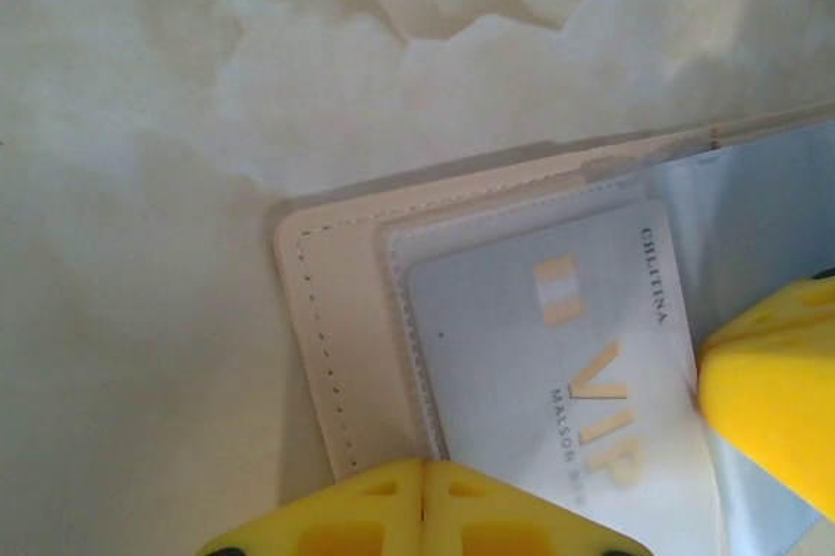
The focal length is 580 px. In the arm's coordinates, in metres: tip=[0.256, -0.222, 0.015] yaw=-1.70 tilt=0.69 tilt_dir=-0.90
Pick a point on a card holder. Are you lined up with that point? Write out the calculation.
Card holder: at (345, 317)
Going straight down, the gripper lands at: (410, 482)
Offset right in the image ≈ -0.013 m
Offset up in the image ≈ 0.029 m
Image right, in the arm's axes = (cos(yaw), sin(yaw)) = (cos(-1.70), sin(-1.70)) = (-0.129, -0.992)
Image up, in the arm's axes = (-sin(yaw), cos(yaw)) = (0.992, -0.129)
Move = offset right * image right + offset up * image up = -0.013 * (-0.129, -0.992) + 0.029 * (0.992, -0.129) = (0.030, 0.009) m
Target = tip + move = (0.256, -0.222) + (0.030, 0.009) = (0.286, -0.213) m
Distance to move = sqrt(0.030^2 + 0.009^2) = 0.031 m
Lined up (within 0.02 m)? 0.031 >= 0.02, so no
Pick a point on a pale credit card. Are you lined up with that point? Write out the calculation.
Pale credit card: at (545, 364)
Going straight down, the gripper lands at: (410, 482)
Offset right in the image ≈ 0.022 m
Offset up in the image ≈ 0.020 m
Image right, in the arm's axes = (cos(yaw), sin(yaw)) = (cos(-1.70), sin(-1.70)) = (-0.129, -0.992)
Image up, in the arm's axes = (-sin(yaw), cos(yaw)) = (0.992, -0.129)
Move = offset right * image right + offset up * image up = 0.022 * (-0.129, -0.992) + 0.020 * (0.992, -0.129) = (0.017, -0.024) m
Target = tip + move = (0.256, -0.222) + (0.017, -0.024) = (0.273, -0.246) m
Distance to move = sqrt(0.017^2 + (-0.024)^2) = 0.029 m
Lined up (within 0.02 m)? 0.029 >= 0.02, so no
